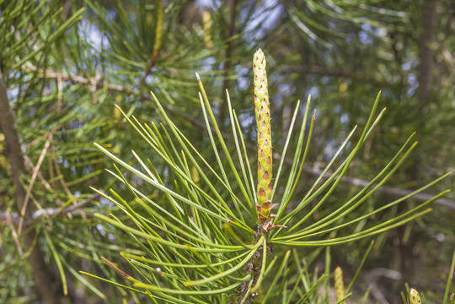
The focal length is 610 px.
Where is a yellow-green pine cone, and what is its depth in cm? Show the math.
Pixel: (263, 133)
Endpoints: (259, 49), (266, 216)
Size in pixels = sqrt((266 - 259)**2 + (216 - 49)**2) = 167 px
Physical size ~ 11.0 cm
Distance from the camera = focal length * physical size / size in pixels = 610 * 11.0 / 167 = 40.2 cm
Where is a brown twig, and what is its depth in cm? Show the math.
Pixel: (33, 181)
Endpoints: (18, 232), (50, 132)
Size in pixels = sqrt((50 - 18)**2 + (232 - 132)**2) = 105 px
Physical size ~ 11.0 cm
Distance from the camera = focal length * physical size / size in pixels = 610 * 11.0 / 105 = 63.9 cm
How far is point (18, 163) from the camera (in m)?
0.632
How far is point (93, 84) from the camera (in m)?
0.720
